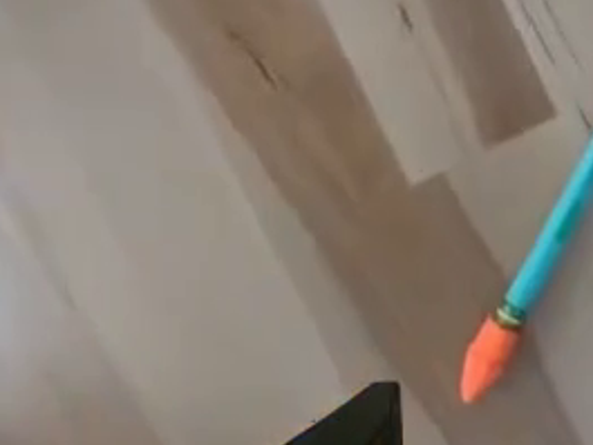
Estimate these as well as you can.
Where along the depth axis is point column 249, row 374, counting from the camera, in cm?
Approx. 21.9 cm
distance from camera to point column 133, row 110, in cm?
Approx. 22.4 cm
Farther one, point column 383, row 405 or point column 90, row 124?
Point column 90, row 124
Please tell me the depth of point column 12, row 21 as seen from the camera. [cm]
Approx. 23.3 cm
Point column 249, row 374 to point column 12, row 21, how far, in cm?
Approx. 12.0 cm
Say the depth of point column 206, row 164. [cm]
Approx. 21.8 cm
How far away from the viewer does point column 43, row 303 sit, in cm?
Approx. 24.0 cm
